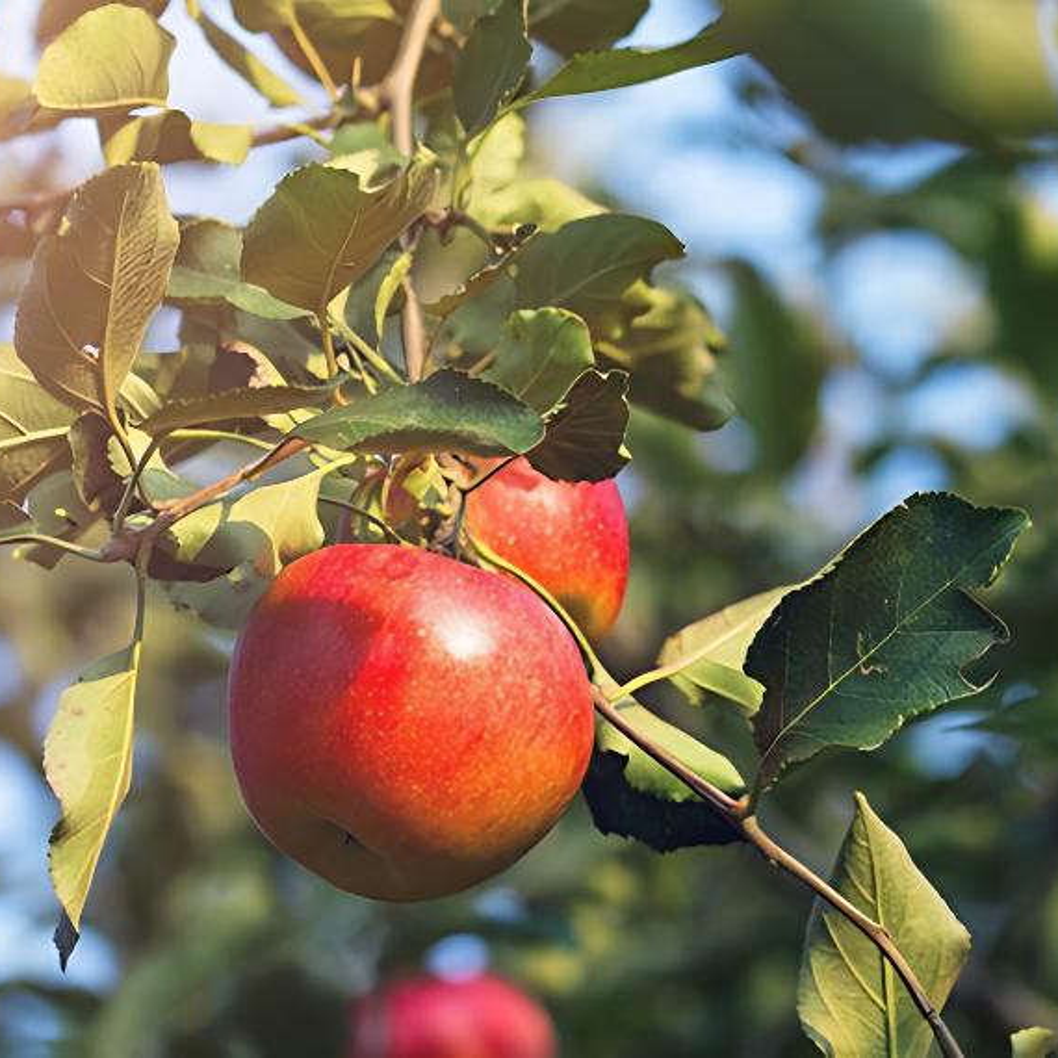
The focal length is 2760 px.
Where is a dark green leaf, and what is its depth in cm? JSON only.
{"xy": [878, 630], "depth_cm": 58.4}
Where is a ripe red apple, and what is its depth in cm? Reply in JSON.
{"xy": [405, 719], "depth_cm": 59.0}
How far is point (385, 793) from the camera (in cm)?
58.9
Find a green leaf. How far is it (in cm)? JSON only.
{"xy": [88, 774], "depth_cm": 57.8}
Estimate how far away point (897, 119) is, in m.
0.31
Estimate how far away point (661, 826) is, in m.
0.61
